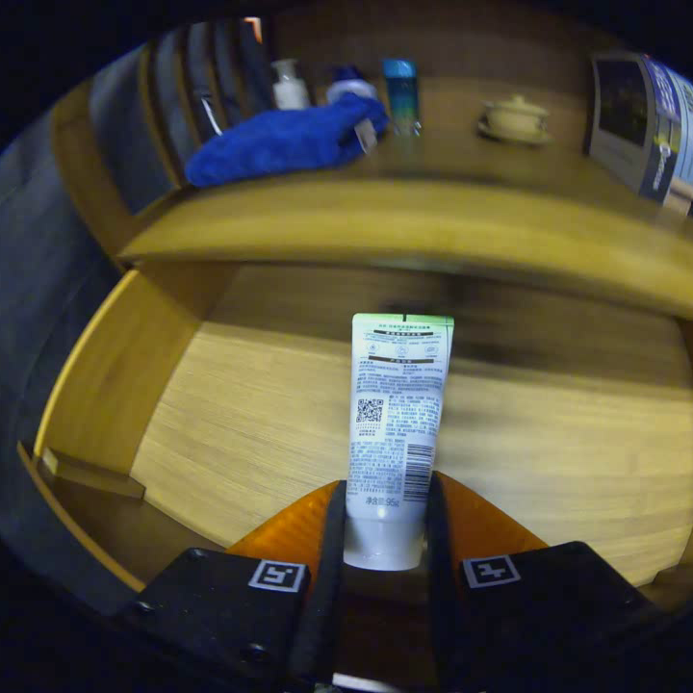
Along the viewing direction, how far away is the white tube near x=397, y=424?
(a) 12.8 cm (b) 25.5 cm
a
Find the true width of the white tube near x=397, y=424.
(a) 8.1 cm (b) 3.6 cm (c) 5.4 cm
b
